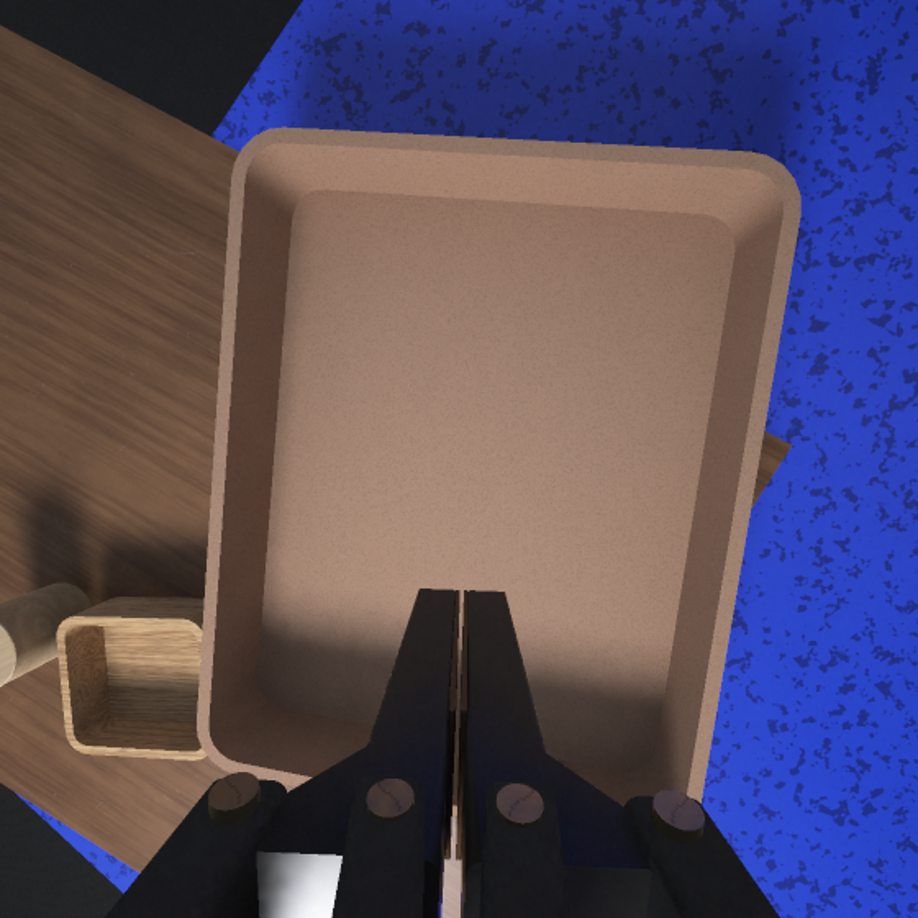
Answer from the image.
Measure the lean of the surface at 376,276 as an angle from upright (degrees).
90°.
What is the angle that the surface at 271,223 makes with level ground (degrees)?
90°.
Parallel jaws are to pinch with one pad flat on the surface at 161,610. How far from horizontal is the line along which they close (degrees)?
1°.
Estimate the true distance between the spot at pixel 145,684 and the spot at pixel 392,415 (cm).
23.2 centimetres.
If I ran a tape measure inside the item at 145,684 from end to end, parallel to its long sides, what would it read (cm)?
8.2 centimetres.
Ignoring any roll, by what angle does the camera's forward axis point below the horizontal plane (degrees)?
81°.
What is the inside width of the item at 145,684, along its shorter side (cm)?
7.2 centimetres.
